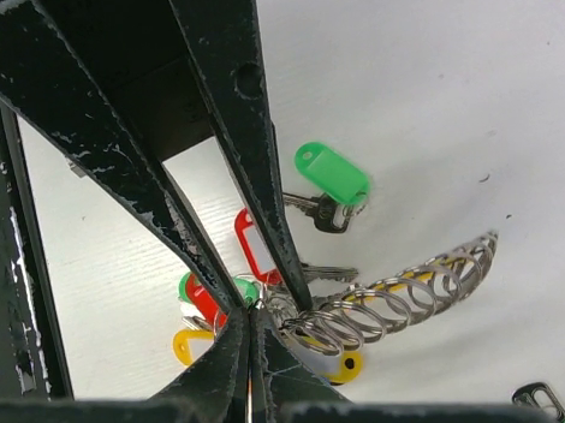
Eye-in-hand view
<question>What size is the green-tagged key located at x=338, y=178 along its longest edge?
1: 0.016 meters 2: 0.028 meters 3: 0.048 meters 4: 0.082 meters</question>
<answer>3</answer>
<question>How broad is the green-tagged key located at x=338, y=178?</question>
<answer>0.022 meters.</answer>
<question>How far is the green-tagged key located at x=338, y=178 to the yellow-tagged key located at x=191, y=343?
1: 0.215 meters 2: 0.073 meters 3: 0.125 meters</question>
<answer>3</answer>
